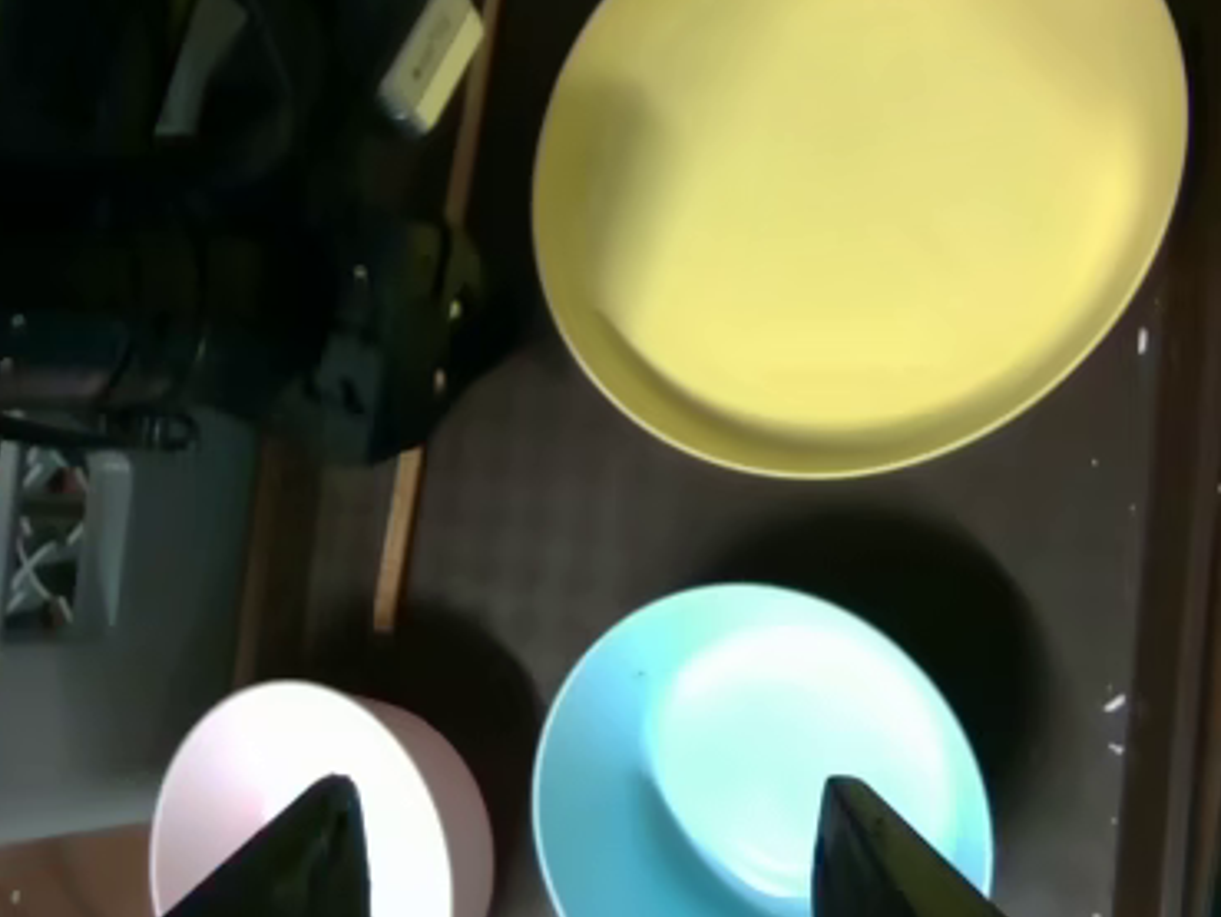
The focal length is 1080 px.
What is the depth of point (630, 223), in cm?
34.7
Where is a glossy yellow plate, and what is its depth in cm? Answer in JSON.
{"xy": [868, 127], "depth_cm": 31.7}
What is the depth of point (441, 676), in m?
0.37
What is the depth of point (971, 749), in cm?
29.1
